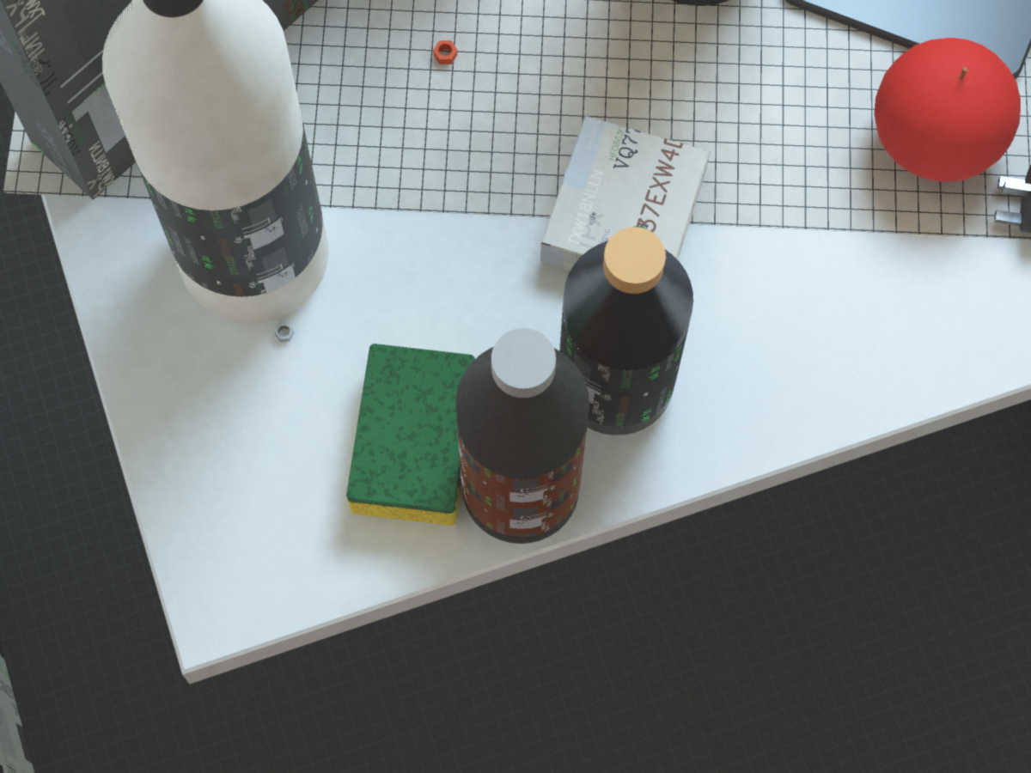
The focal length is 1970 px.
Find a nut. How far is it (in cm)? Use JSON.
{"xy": [442, 46], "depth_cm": 120.2}
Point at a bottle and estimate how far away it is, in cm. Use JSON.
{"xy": [521, 437], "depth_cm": 95.1}
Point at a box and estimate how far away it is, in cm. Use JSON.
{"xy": [622, 191], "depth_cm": 114.3}
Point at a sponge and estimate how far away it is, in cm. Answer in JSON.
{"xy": [408, 436], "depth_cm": 108.9}
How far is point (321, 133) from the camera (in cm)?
118.6
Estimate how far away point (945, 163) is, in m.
1.126
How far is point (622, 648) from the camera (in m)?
1.856
